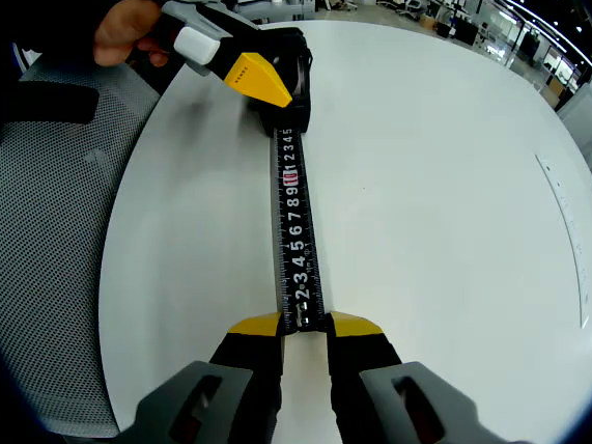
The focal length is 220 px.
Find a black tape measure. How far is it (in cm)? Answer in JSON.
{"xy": [299, 282], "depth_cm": 12.2}
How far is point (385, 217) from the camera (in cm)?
15.4
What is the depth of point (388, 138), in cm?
18.9
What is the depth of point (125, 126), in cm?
21.1
